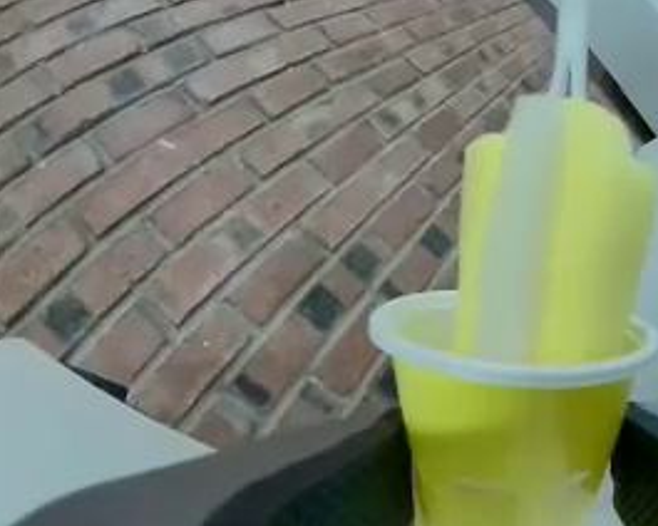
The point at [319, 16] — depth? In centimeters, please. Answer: 58.5 cm from the camera.
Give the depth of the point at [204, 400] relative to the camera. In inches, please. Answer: The camera is 15.0 in from the point at [204, 400].
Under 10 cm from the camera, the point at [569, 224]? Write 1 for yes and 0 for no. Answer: 1
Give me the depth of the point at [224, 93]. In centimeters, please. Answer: Looks like 48.8 cm.
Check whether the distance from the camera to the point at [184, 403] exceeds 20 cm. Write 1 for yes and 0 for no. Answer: 1
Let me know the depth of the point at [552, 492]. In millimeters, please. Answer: 67 mm from the camera.
